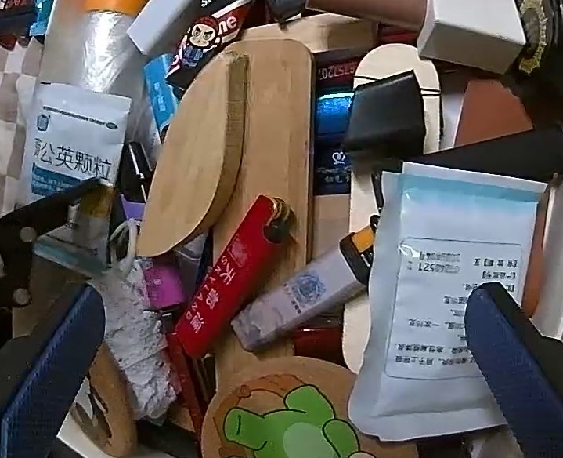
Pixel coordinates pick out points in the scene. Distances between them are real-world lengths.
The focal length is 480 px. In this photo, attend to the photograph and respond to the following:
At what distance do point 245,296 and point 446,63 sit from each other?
126 mm

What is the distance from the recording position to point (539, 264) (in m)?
0.17

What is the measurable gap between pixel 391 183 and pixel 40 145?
18.3 cm

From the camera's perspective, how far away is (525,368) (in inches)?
3.39

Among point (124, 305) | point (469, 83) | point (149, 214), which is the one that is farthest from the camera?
point (124, 305)

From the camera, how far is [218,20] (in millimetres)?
198

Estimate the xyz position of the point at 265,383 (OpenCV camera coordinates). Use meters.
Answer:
(-0.006, 0.064, 0.193)

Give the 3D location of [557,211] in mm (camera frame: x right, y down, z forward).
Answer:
(111, -4, 173)

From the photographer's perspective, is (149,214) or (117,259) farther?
(117,259)

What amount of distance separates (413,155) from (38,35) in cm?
26.6

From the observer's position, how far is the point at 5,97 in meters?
0.31

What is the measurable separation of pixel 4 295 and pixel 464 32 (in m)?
0.22

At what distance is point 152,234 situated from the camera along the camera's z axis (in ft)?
0.69

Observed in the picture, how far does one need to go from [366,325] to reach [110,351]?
12.2 cm

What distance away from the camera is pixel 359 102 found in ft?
0.51

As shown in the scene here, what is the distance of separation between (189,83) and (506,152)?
13.6 cm

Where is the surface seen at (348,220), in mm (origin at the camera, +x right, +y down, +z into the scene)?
(26, -3, 184)

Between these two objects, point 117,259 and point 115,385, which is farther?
point 117,259

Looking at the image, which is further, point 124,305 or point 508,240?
point 124,305

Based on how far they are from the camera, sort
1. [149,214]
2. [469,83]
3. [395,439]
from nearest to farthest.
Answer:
1. [395,439]
2. [469,83]
3. [149,214]

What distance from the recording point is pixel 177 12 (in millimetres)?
209

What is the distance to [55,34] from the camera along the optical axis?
0.24m

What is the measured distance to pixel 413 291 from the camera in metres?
0.16
